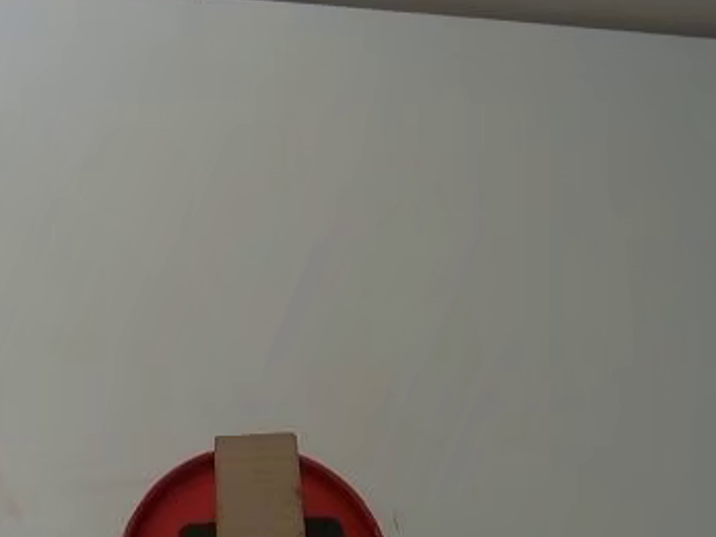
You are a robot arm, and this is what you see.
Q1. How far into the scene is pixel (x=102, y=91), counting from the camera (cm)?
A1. About 30.3 cm.

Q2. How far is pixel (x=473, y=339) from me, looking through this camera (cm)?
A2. About 26.8 cm.

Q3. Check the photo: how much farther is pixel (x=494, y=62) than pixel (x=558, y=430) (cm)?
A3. About 11.2 cm.

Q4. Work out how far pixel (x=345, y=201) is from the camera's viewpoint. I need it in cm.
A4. About 29.3 cm.

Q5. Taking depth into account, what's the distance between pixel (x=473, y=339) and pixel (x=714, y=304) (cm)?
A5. About 9.4 cm.

